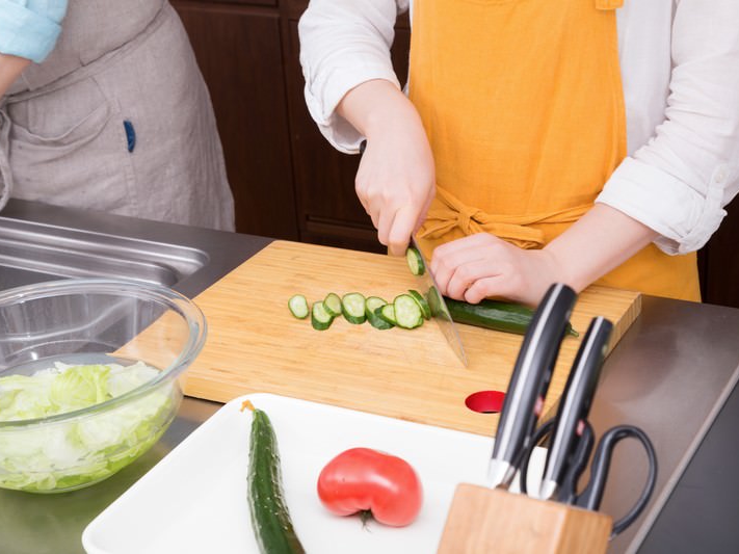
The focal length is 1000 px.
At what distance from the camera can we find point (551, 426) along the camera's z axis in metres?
0.64

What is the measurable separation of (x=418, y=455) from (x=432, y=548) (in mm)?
129

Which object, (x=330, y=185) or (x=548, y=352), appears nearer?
(x=548, y=352)

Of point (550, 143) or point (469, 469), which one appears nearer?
point (469, 469)

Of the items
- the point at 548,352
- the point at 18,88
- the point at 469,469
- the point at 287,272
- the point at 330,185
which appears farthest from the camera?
the point at 330,185

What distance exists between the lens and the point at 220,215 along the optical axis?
2229mm

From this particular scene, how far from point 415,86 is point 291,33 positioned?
5.24ft

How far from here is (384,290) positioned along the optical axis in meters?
1.42

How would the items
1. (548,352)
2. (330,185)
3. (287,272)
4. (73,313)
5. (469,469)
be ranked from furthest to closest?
(330,185) > (287,272) > (73,313) > (469,469) > (548,352)

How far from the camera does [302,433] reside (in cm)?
107

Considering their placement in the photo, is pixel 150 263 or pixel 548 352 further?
pixel 150 263

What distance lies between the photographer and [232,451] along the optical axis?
1038 mm

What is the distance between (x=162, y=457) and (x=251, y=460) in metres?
0.12

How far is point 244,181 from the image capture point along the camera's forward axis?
11.1 feet

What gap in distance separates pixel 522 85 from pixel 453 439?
61cm

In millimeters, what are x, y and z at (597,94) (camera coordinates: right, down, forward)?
(319, -256, 1401)

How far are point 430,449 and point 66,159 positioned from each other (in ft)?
3.91

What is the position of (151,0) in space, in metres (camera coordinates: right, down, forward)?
(-0.42, -0.54, 1.96)

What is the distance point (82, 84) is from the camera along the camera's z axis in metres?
1.90

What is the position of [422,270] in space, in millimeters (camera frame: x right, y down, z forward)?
(73, -9, 1388)

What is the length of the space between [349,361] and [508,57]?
0.51 m

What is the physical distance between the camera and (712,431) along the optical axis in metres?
1.07

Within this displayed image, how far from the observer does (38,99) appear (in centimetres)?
189
